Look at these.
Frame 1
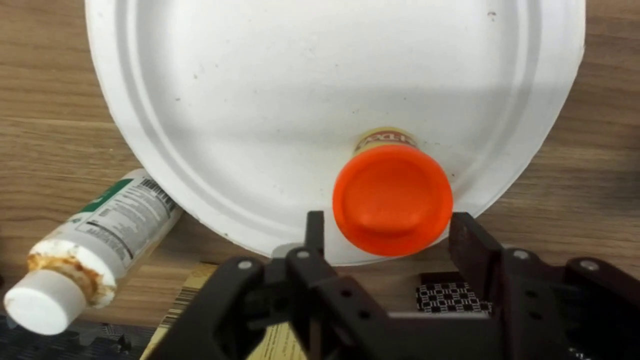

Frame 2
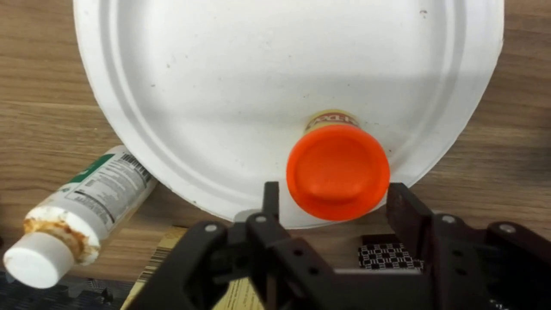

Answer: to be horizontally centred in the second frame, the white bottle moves right.
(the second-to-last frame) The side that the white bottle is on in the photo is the left.
